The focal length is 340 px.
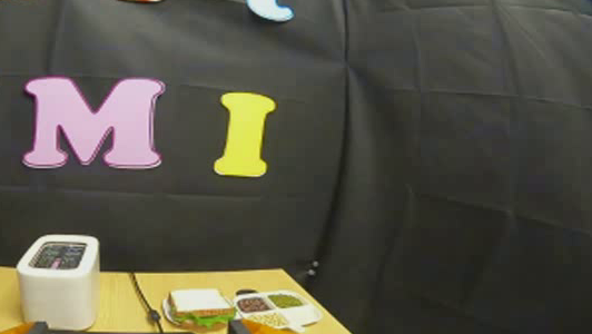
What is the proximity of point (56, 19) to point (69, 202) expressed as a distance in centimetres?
58.3

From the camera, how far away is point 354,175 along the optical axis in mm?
1057

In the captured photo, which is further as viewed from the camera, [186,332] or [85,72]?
[85,72]

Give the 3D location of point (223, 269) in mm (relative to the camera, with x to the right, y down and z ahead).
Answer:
(-204, 341, 932)

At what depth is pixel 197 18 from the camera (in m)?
0.834

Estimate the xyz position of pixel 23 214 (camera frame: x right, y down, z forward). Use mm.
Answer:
(-680, 127, 641)

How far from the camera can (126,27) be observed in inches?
29.05

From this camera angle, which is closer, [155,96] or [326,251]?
[155,96]

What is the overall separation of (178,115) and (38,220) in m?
0.492

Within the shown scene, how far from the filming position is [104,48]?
2.343 feet

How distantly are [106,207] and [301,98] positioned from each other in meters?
0.665

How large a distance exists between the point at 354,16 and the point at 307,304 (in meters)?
1.016

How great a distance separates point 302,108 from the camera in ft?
3.313

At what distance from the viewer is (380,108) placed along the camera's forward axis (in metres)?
1.011

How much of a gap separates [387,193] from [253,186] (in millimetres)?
416

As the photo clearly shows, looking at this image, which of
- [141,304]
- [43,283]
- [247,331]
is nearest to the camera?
[247,331]

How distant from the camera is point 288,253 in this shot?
3.420 ft

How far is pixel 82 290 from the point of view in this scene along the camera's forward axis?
1.315ft

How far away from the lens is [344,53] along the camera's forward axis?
3.587 feet

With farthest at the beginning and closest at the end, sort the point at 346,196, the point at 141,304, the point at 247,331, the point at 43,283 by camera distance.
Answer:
the point at 346,196, the point at 141,304, the point at 43,283, the point at 247,331

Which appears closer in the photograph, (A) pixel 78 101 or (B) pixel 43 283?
(B) pixel 43 283

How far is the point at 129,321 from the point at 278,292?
33.8 centimetres

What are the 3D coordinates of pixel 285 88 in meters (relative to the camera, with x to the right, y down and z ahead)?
(-0.014, -0.258, 0.977)
